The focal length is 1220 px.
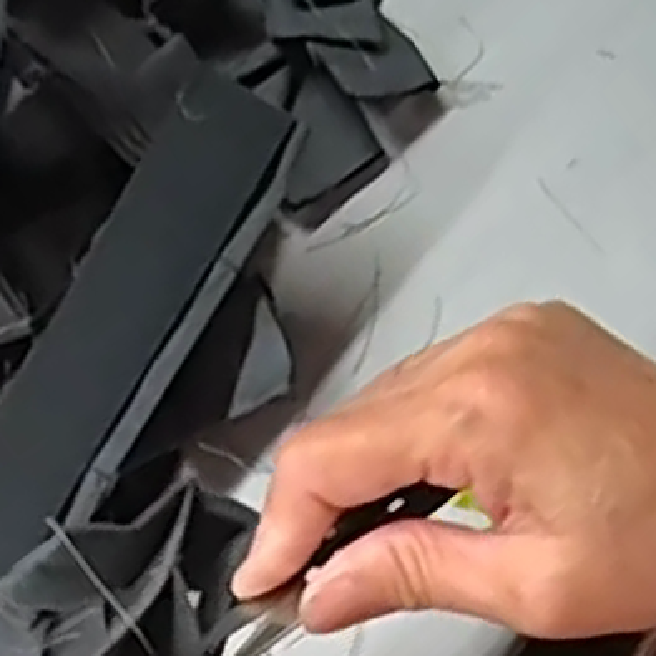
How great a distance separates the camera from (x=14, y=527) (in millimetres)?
421

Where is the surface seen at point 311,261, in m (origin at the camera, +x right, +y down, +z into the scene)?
(-0.006, -0.025, 0.473)

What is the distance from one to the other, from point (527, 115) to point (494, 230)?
0.163ft

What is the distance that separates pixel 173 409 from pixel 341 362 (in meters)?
0.069

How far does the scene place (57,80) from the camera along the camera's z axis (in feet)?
1.343

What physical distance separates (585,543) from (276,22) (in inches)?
11.17

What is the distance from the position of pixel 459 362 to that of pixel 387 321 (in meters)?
0.196

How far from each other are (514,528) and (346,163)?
9.39 inches

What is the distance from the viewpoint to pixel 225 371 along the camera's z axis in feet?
1.408

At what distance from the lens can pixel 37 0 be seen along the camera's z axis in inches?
16.36

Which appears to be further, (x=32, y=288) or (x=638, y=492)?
(x=32, y=288)

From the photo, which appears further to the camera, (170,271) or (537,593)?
(170,271)

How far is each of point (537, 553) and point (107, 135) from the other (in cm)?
22.6

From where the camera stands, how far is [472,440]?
0.254m

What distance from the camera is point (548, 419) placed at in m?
0.255

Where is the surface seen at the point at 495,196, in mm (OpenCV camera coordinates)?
(65, -51, 472)

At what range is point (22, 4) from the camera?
1.348ft

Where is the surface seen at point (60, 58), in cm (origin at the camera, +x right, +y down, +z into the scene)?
(-8.5, -8.6, 41.1)

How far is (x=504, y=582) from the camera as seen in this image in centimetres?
25.6

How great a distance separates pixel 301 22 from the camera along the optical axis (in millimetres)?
468
